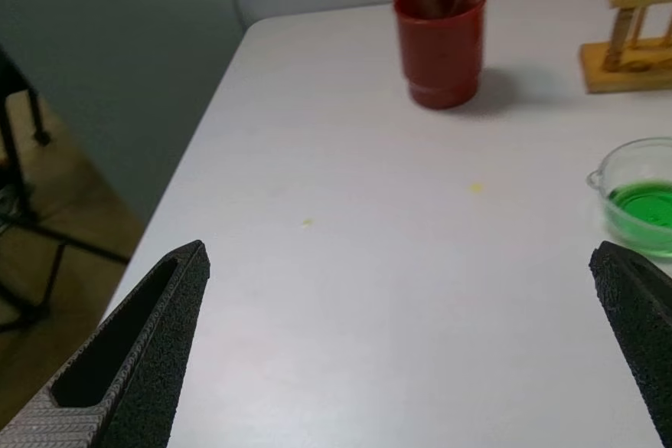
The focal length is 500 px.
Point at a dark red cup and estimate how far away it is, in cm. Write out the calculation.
Location: (441, 43)
Edges: (402, 54), (482, 54)
Apparent size = 482 − 402 = 80 px
Real size ≈ 7.1 cm
Distance from the camera = focal length × real size ÷ apparent size = 500 × 7.1 ÷ 80 = 44.4 cm
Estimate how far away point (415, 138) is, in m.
0.450
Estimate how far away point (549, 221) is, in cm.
36.9
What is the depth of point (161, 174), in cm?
98.6
